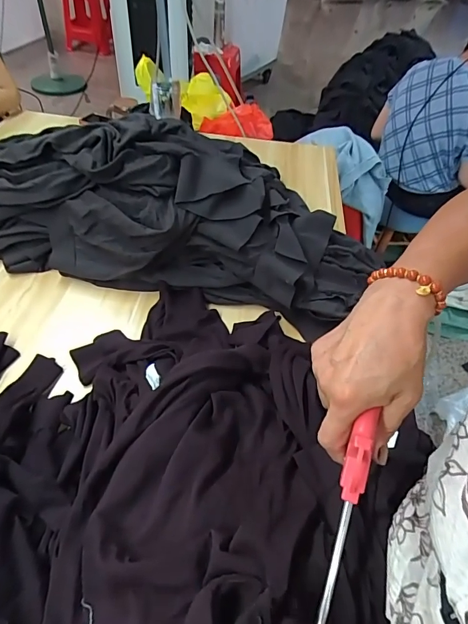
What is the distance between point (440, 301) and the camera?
0.304 meters

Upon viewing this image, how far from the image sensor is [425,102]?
1.484 metres

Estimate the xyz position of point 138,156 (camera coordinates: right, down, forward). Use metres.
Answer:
(-0.165, -0.267, 0.686)

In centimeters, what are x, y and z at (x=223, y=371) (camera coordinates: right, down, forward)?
(-1.3, 7.5, 50.2)

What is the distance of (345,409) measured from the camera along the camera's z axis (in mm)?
294

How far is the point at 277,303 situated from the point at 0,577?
0.536m

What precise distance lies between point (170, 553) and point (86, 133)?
658 millimetres

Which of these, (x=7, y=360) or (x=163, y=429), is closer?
(x=163, y=429)

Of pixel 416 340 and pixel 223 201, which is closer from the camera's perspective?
pixel 416 340

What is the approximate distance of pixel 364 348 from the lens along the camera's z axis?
30.0cm

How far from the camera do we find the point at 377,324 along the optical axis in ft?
0.990

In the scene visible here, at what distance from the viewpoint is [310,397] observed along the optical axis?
49.9 cm

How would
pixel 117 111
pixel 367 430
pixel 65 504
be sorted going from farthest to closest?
pixel 117 111 → pixel 65 504 → pixel 367 430

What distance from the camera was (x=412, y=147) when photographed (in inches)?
60.32

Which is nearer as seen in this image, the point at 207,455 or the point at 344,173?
the point at 207,455

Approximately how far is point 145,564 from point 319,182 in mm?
1204

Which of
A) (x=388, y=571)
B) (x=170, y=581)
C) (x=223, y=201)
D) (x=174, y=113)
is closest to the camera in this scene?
(x=170, y=581)

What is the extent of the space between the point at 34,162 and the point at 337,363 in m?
0.680

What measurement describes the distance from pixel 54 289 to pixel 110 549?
1.703ft

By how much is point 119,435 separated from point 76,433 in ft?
0.361

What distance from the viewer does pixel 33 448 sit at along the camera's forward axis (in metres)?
0.527

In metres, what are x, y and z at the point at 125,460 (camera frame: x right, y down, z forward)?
(-0.111, 0.151, 0.407)

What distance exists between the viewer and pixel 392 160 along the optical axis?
161.0cm
